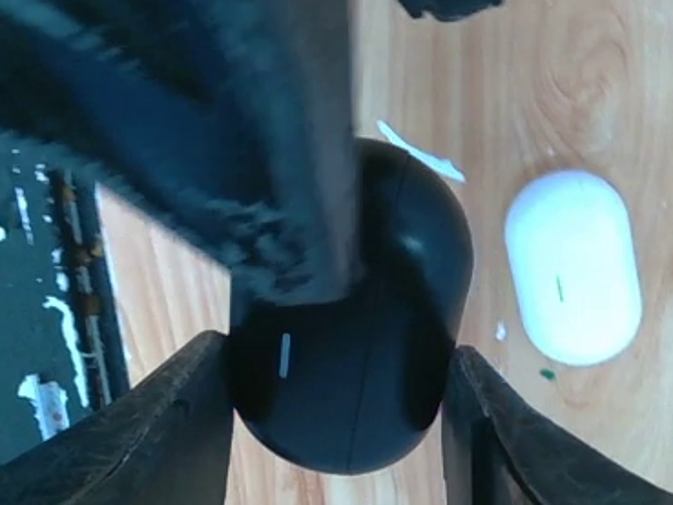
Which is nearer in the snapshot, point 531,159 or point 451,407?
point 451,407

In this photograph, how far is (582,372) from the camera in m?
0.28

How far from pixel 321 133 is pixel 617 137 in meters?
0.21

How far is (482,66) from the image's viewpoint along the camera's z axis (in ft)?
0.81

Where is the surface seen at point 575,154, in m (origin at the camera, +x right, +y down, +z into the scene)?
(0.079, -0.033, 0.256)

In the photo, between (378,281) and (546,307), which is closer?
(378,281)

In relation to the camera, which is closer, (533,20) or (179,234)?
(179,234)

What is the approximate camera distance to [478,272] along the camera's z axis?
0.892 feet

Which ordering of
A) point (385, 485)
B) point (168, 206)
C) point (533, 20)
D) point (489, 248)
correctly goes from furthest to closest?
point (385, 485), point (489, 248), point (533, 20), point (168, 206)

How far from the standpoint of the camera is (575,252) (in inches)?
9.57

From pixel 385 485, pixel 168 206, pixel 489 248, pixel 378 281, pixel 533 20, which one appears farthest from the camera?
pixel 385 485

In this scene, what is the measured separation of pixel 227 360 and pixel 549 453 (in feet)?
0.22

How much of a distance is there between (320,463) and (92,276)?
0.546 feet

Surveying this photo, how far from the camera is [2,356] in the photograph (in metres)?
0.29

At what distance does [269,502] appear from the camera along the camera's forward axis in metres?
0.31

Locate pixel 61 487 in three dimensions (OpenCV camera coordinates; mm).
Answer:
(-29, 25, 82)

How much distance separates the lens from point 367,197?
116 millimetres

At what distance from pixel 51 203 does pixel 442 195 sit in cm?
18.9

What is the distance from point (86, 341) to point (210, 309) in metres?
0.05

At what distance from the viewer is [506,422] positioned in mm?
101

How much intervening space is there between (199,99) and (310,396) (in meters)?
0.08

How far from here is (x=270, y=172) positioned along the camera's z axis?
0.07m

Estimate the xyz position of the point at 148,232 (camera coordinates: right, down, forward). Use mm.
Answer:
(-64, -7, 272)
